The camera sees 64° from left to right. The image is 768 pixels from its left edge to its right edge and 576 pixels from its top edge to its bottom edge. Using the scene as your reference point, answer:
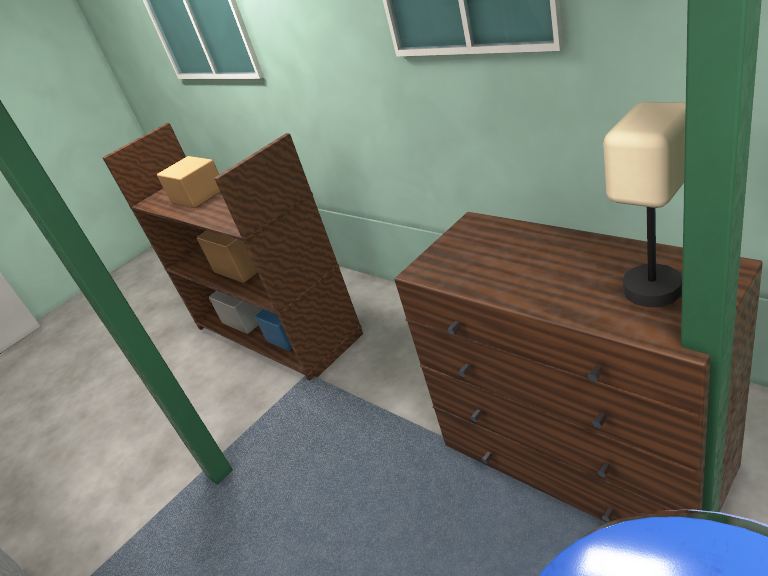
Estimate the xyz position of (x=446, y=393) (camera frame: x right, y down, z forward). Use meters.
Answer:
(0.249, 0.421, 2.448)

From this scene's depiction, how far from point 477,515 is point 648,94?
169.9 centimetres

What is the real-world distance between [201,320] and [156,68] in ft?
5.987

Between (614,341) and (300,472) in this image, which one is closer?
(614,341)

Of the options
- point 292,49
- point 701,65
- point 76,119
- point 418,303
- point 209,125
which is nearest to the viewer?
point 701,65

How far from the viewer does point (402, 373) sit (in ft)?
10.510

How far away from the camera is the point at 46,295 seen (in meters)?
4.770

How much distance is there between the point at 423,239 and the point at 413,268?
125.5 centimetres

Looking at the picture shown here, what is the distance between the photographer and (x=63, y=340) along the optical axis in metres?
4.399

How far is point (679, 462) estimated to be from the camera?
1806 millimetres

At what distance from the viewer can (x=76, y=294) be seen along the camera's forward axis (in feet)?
16.200

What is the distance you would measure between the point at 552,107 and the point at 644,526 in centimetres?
229.5

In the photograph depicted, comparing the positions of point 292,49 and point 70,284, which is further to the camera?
point 70,284

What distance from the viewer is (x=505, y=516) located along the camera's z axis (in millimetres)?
2374

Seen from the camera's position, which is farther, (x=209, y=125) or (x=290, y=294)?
(x=209, y=125)

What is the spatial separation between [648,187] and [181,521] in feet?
7.853

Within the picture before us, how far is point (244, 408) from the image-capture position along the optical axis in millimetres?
3305

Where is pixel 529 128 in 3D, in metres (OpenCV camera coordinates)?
(0.616, -0.675, 2.600)

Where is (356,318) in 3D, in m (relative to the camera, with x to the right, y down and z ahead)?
(-0.156, 0.173, 3.480)

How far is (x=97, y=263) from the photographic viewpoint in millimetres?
2243

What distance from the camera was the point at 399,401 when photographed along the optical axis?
119.95 inches

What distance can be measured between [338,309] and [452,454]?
1.064 meters

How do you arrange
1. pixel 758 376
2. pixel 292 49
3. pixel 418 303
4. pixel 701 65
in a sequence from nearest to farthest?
pixel 701 65, pixel 418 303, pixel 758 376, pixel 292 49
